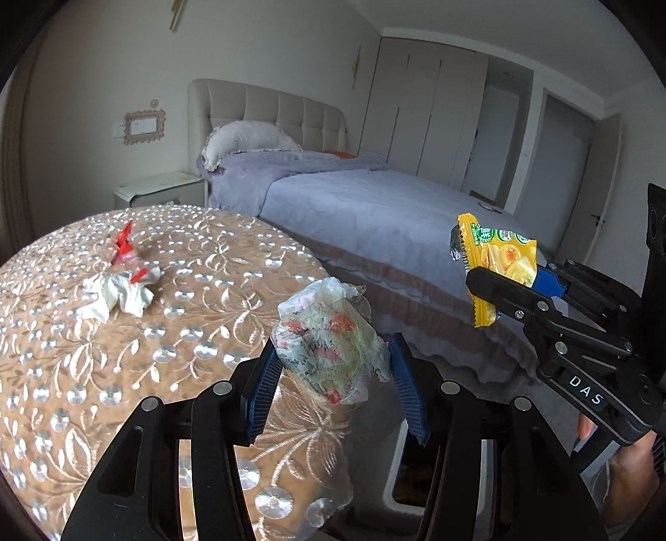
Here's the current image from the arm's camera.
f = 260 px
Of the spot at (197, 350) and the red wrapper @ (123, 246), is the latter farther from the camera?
Yes.
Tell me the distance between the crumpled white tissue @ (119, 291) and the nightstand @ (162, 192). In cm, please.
Approximately 108.7 cm.
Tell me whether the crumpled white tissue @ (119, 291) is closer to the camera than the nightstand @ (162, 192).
Yes.
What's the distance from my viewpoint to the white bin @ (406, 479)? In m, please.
Approximately 0.478 m.
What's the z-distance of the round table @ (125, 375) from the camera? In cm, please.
Approximately 16.5 cm.
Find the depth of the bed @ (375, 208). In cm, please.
Approximately 93.1 cm.
